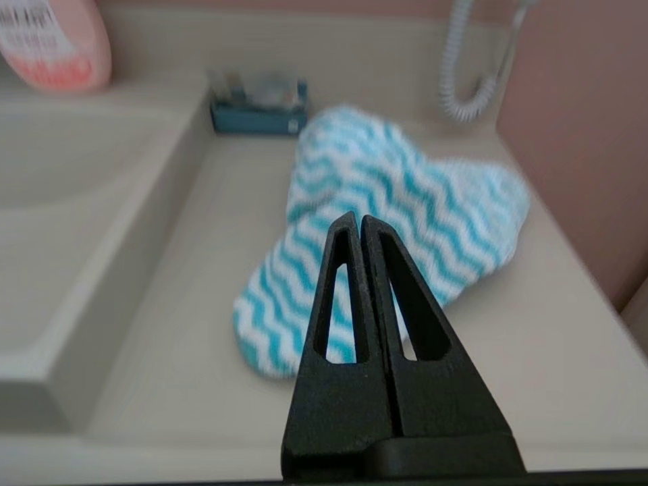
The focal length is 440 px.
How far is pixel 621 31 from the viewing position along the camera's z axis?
477 millimetres

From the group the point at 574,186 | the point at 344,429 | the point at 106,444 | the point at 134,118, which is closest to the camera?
the point at 344,429

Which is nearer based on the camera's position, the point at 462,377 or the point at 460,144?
the point at 462,377

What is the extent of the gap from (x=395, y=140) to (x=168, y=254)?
20.9 cm

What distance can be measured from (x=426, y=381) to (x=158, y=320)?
28.4cm

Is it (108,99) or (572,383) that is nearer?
(572,383)

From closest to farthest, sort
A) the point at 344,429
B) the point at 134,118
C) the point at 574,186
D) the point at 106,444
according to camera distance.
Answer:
the point at 344,429, the point at 106,444, the point at 134,118, the point at 574,186

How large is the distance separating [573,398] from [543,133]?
389 millimetres

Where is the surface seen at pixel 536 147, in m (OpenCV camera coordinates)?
(0.281, -0.126, 0.570)

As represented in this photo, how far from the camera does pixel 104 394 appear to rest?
0.281m

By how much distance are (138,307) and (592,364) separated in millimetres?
329

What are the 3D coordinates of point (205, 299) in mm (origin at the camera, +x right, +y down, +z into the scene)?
(-91, 43, 338)

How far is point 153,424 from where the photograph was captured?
26.6cm

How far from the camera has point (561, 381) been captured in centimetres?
28.7

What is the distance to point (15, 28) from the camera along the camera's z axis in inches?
17.07

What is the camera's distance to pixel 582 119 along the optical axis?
54.2 centimetres

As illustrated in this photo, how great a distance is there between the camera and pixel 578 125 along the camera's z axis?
547 mm

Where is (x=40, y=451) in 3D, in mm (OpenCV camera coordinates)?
(-161, 119, 250)

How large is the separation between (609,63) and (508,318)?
37.2cm

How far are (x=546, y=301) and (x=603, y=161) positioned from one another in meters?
0.349

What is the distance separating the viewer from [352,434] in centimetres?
7.1

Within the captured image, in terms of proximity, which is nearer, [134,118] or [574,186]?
[134,118]

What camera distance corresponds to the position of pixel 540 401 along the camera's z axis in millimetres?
276
